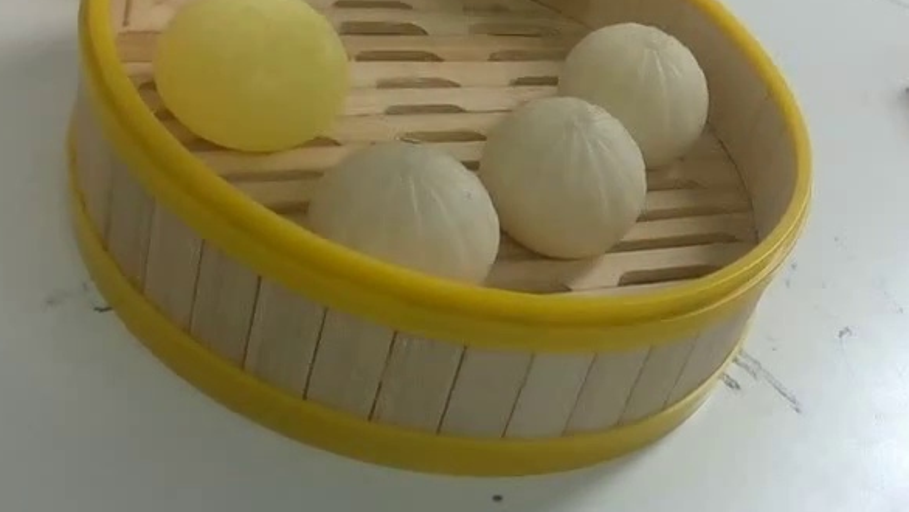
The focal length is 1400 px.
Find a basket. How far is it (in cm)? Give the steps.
Pixel: (517, 376)
Endpoints: (82, 4), (742, 330)
Size in pixels = √((742 - 82)² + (330 - 4)²) = 736 px
Actual size ≈ 20.3 cm
Distance = focal length · actual size / size in pixels = 1400 · 20.3 / 736 = 38.6 cm
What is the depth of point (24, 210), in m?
0.41
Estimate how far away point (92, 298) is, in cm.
39.5
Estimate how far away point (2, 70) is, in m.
0.45
